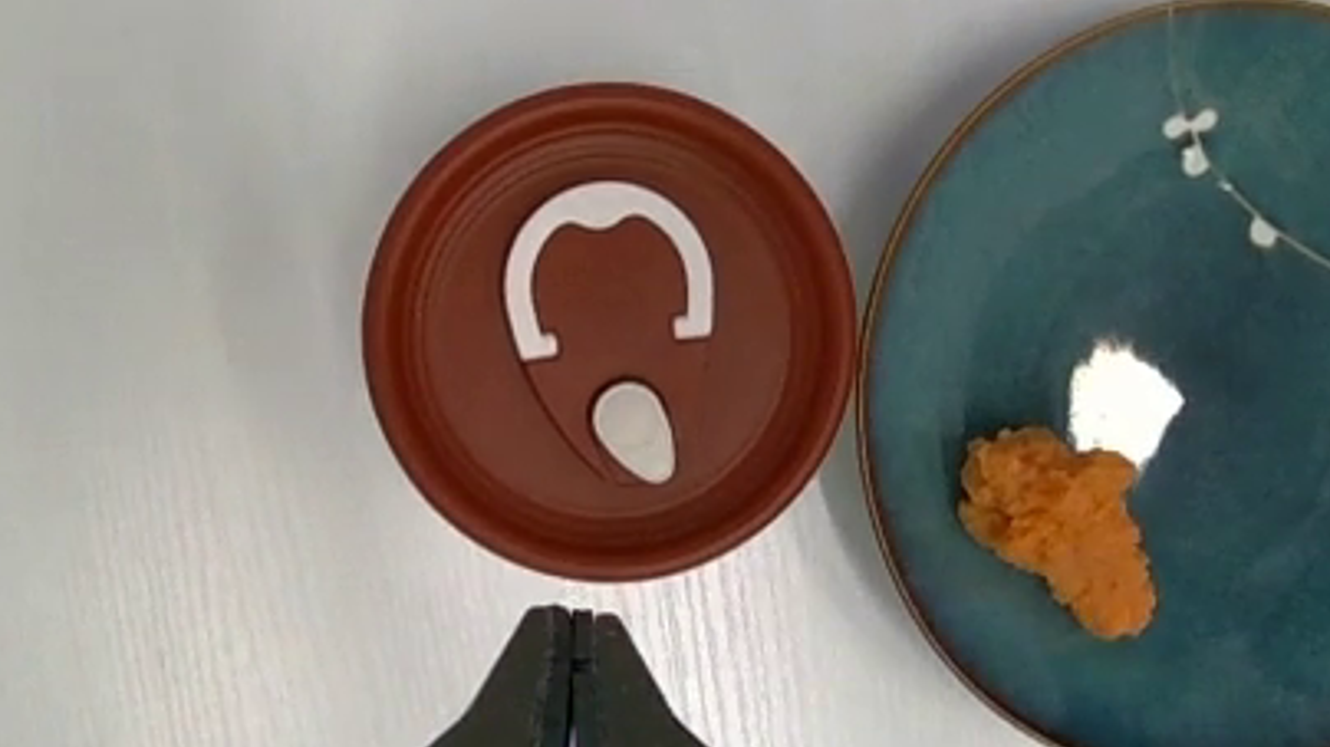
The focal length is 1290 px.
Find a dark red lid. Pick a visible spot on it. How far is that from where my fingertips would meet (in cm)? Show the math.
Where the fingertips would meet: at (581, 649), depth: about 14.9 cm
Dark red lid: at (610, 307), depth: about 28.7 cm
Forward = object depth - fingertip depth = 28.7 - 14.9 = 13.8 cm
Right of the fingertips: about 0.5 cm
Down from the fingertips: about -5.8 cm
Distance = sqrt(forward^2 + right^2 + down^2) = sqrt(13.8^2 + 0.5^2 + (-5.8)^2) = 15.0 cm
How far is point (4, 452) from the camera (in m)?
0.340
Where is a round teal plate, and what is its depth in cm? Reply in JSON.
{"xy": [1246, 215], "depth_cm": 36.0}
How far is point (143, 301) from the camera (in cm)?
34.0
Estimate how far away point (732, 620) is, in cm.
36.4
